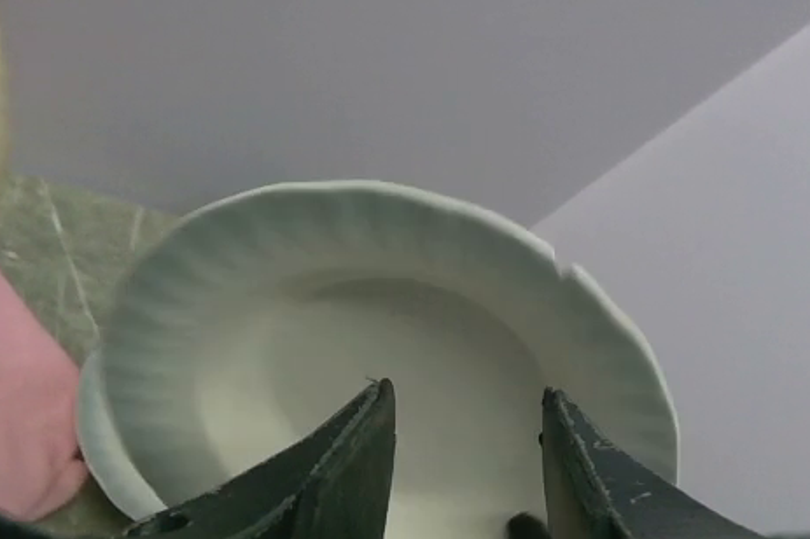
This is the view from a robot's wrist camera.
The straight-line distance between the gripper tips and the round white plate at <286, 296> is 10.5 cm.
